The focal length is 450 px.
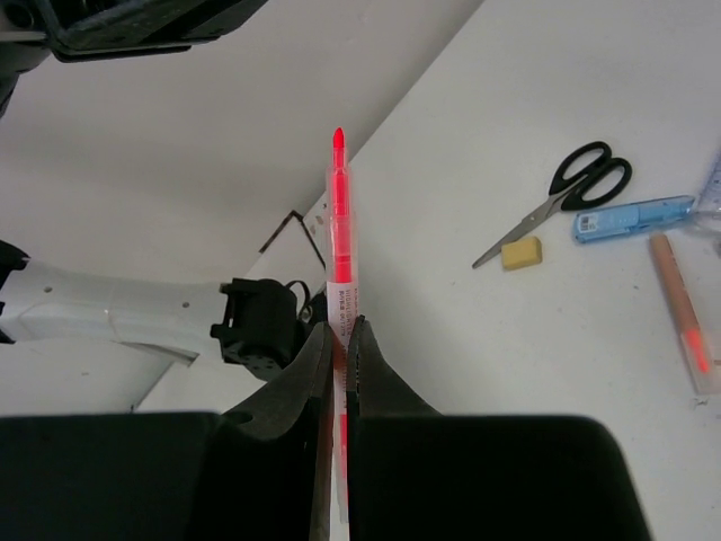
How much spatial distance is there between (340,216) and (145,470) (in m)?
0.10

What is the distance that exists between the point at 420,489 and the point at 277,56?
25.78 inches

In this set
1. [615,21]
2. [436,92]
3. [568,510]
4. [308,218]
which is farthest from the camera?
[308,218]

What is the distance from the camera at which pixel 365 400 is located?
0.269 ft

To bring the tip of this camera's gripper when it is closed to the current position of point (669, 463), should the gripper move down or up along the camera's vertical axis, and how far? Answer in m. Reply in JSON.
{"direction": "down", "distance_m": 0.095}

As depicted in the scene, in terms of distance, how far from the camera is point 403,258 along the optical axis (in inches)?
19.97

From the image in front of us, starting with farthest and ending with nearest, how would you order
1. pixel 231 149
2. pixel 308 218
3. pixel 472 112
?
1. pixel 308 218
2. pixel 231 149
3. pixel 472 112

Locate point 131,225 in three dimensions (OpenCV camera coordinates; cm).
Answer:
(-34.1, -7.0, 65.2)

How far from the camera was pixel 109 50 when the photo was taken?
133 mm

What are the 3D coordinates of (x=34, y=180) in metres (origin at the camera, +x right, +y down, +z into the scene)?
(-0.427, -0.120, 0.572)

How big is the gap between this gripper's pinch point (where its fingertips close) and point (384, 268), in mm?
377

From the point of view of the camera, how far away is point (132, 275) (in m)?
0.69

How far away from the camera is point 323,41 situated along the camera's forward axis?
0.61m

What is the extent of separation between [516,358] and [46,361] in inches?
30.56

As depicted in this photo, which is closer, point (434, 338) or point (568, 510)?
point (568, 510)

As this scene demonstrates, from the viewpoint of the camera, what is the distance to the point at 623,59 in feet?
1.34

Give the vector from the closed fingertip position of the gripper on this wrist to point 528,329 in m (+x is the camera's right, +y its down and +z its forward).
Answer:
(0.142, 0.027, 0.215)

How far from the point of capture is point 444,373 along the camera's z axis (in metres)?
0.41

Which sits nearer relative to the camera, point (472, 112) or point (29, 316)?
point (29, 316)

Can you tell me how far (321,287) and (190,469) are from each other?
1.850 feet

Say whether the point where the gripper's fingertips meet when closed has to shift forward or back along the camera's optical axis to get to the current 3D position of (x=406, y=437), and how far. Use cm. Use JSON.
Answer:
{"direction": "back", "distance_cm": 11.6}

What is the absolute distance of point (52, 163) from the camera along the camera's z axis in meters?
0.57

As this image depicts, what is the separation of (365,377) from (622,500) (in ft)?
0.22

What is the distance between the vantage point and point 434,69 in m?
0.63

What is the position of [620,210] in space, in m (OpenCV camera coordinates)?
(0.198, -0.049, 0.339)

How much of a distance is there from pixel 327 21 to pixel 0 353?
72.5 centimetres

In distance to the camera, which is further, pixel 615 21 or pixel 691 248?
pixel 615 21
